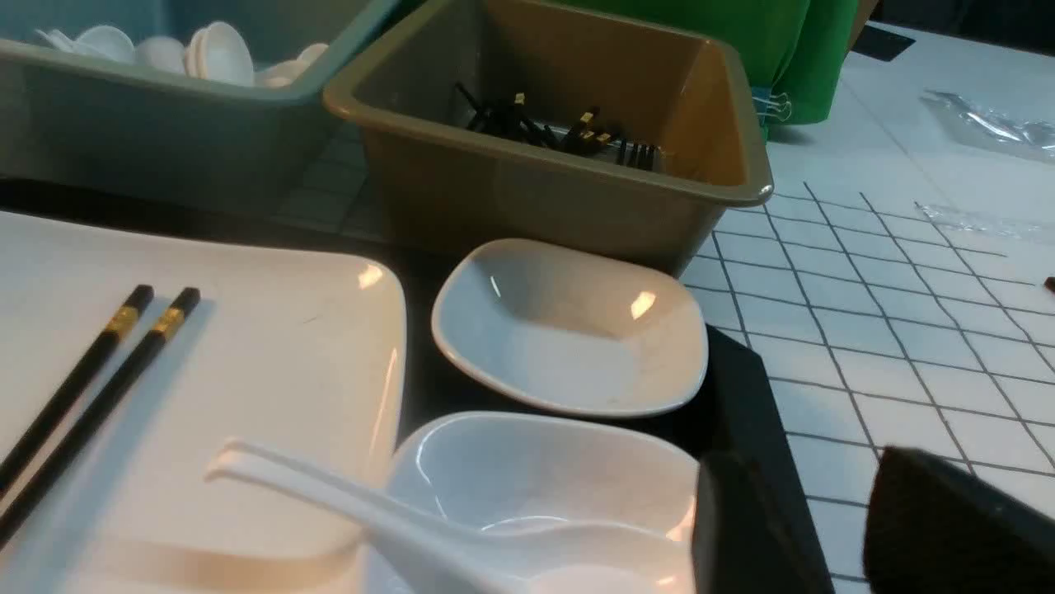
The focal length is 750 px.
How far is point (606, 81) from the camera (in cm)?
60.6
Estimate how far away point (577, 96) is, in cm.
61.6
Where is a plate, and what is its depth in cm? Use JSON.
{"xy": [565, 324], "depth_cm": 38.3}
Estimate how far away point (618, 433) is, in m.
0.284
